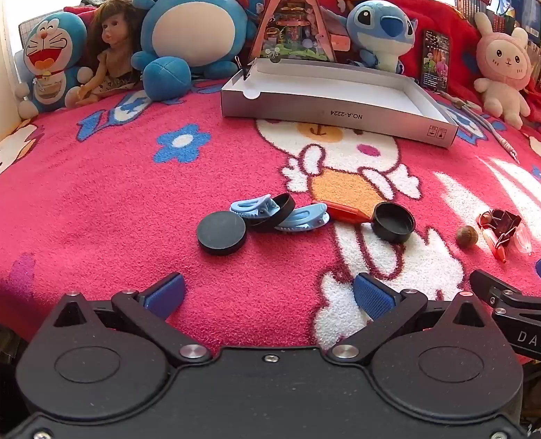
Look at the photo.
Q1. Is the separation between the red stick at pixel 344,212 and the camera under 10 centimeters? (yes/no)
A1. No

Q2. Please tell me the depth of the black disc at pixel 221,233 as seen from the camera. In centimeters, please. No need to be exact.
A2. 16 centimeters

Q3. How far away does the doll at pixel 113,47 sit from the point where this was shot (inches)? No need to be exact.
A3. 14 inches

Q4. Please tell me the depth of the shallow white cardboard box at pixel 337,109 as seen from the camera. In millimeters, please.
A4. 264 millimeters

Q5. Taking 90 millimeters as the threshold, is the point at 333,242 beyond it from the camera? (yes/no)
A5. Yes

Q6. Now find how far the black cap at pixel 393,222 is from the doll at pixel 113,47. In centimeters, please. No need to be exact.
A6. 55 centimeters

